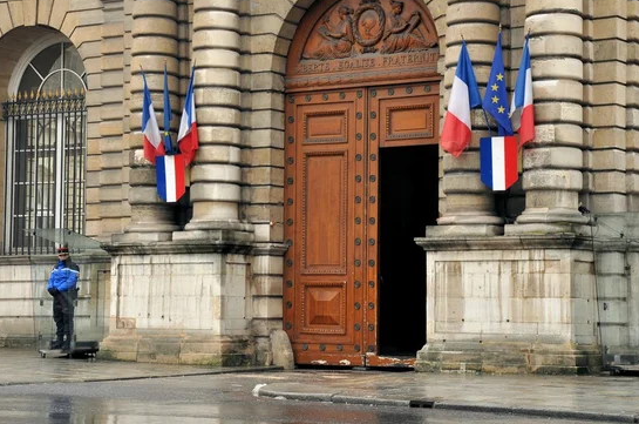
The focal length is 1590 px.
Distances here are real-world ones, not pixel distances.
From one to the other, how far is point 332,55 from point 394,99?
175 cm

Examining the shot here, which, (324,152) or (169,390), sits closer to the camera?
(169,390)

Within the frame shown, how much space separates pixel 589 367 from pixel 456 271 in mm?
2806

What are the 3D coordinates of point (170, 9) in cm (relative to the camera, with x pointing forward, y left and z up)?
(3171, 298, 403)

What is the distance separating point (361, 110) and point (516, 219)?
4.48 m

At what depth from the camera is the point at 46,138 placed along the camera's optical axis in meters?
36.9

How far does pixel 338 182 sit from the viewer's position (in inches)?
1205

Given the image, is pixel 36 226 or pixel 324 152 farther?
pixel 36 226

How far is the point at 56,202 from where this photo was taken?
36.6m

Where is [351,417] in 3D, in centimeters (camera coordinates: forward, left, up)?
(1912, -38, -247)

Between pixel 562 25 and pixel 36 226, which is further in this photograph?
pixel 36 226

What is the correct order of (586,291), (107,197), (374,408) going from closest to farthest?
1. (374,408)
2. (586,291)
3. (107,197)

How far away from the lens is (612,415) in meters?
19.1

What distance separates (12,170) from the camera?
122 ft

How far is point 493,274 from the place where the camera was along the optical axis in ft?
88.7

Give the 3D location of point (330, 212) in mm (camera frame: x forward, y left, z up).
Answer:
(30673, -204, 0)

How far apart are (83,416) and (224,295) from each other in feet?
37.0

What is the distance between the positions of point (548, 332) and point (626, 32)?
18.3ft

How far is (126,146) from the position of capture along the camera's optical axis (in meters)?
33.3

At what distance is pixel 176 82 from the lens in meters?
31.6

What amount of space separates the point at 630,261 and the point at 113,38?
13283 mm

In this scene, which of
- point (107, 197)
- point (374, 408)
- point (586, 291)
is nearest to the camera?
point (374, 408)

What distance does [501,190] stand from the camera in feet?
89.7
